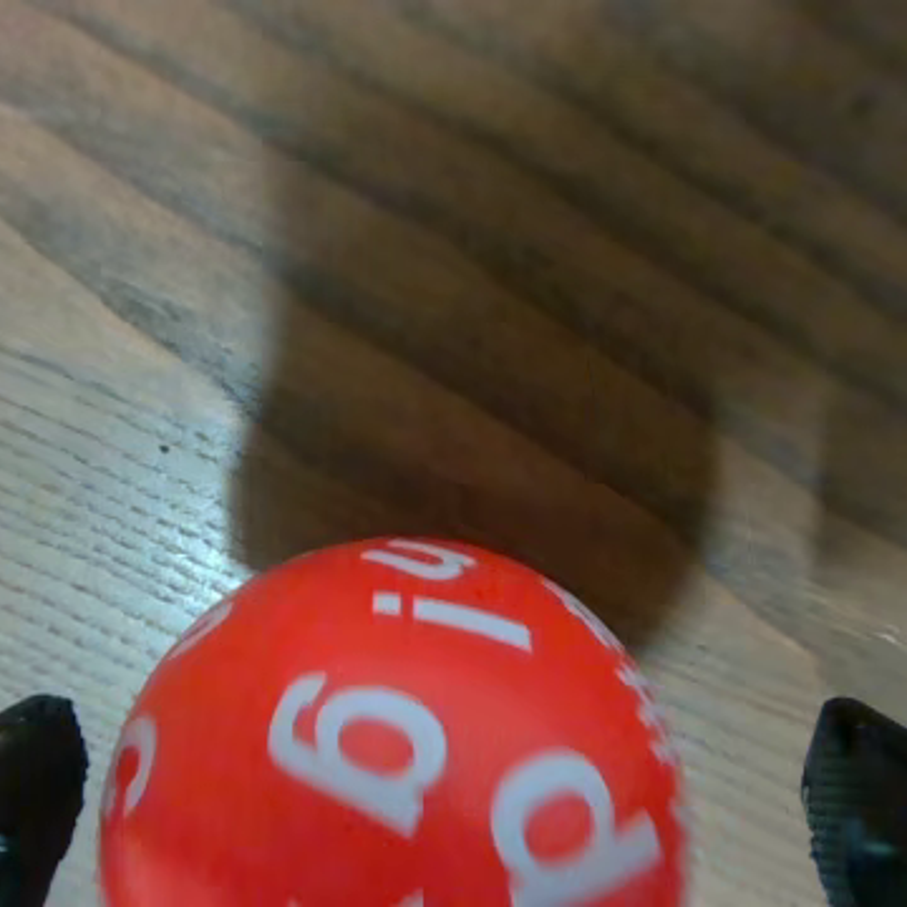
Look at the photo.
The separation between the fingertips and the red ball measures 2.6 cm.
